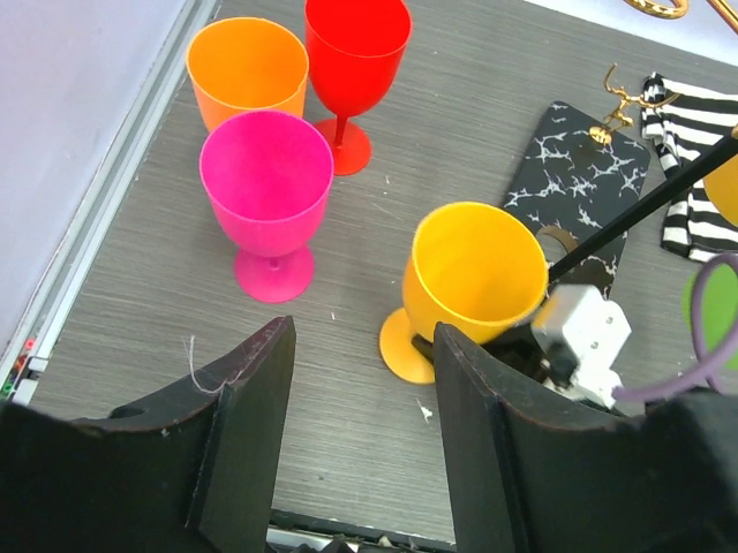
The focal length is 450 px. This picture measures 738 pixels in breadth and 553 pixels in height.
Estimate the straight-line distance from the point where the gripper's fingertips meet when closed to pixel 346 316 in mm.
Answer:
278

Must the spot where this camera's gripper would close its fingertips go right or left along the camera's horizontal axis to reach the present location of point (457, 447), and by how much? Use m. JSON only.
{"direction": "right", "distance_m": 0.023}

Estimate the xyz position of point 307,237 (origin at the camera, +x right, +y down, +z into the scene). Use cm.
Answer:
(-4.3, -2.9, 31.8)

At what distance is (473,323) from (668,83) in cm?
56.7

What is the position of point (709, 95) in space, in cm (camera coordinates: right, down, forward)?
(47.1, -25.4, 61.7)

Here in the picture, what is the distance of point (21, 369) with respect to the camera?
370 mm

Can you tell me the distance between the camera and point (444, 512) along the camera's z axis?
0.377 metres

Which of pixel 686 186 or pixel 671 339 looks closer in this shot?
pixel 686 186

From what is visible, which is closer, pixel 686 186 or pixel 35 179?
pixel 686 186

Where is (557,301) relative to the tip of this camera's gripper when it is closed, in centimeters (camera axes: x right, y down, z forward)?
(11.4, -0.3, 11.8)

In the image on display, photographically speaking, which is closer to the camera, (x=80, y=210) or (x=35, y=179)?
(x=35, y=179)

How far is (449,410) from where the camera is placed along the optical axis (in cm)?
11.7

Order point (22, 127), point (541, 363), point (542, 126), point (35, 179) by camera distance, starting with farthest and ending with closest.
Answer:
point (542, 126)
point (35, 179)
point (22, 127)
point (541, 363)

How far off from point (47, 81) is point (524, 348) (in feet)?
1.448

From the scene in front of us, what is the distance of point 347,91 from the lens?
368 millimetres

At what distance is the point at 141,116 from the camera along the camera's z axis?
0.508m

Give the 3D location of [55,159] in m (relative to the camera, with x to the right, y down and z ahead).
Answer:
(-0.289, -0.110, 0.413)

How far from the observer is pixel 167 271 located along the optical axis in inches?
16.26

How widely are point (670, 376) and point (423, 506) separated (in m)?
0.297

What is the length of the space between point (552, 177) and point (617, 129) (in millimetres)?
160

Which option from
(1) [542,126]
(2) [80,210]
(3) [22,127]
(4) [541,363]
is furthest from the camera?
(1) [542,126]

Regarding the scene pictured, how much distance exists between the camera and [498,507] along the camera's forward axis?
0.075 meters

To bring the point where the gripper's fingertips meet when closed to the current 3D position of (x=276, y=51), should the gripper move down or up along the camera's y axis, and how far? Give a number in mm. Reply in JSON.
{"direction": "up", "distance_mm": 190}

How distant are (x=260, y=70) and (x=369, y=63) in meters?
0.090

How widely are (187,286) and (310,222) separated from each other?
178mm

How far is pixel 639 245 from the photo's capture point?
517 millimetres

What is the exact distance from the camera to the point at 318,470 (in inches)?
14.65
